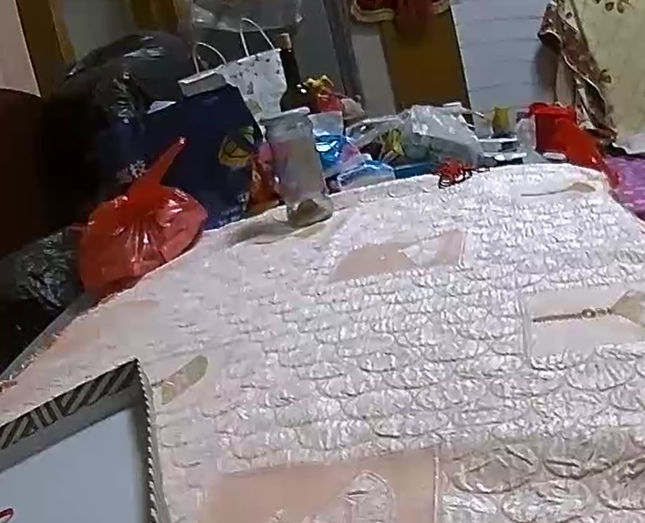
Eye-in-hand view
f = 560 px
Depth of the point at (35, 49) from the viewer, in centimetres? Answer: Somewhere near 179.8 cm.
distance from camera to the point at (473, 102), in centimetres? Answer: The point at (473, 102) sits about 289.4 cm away.
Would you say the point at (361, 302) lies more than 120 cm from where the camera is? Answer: No
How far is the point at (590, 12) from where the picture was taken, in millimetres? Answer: About 2531 mm from the camera.
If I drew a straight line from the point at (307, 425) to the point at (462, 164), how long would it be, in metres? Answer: It comes to 0.687 m.
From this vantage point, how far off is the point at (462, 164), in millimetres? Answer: It's roughly 933 mm from the lens.
